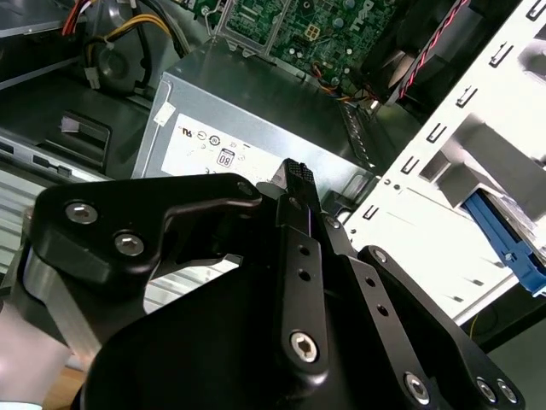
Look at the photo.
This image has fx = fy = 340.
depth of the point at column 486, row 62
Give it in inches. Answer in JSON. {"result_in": 6.2}
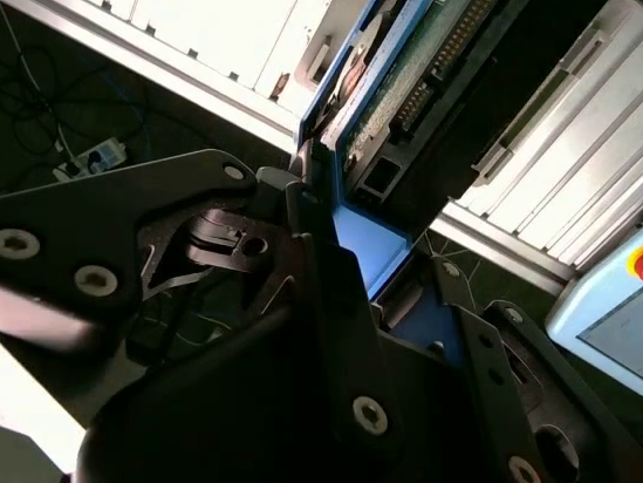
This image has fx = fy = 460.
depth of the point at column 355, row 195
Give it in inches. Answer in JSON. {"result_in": 5.2}
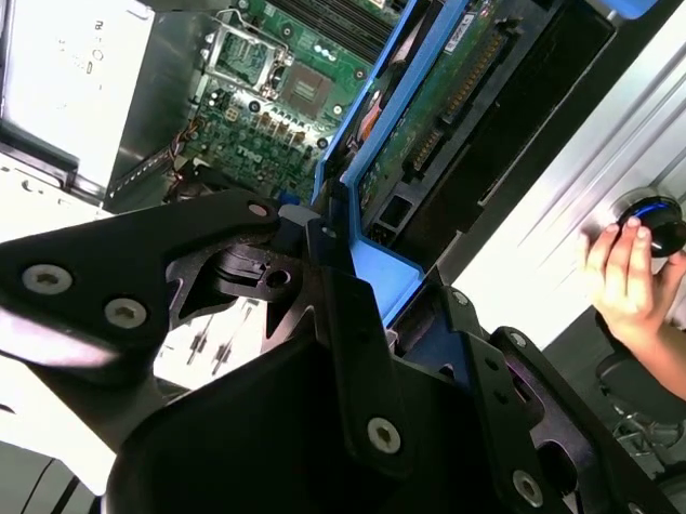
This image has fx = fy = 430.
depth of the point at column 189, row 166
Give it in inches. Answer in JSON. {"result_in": 15.0}
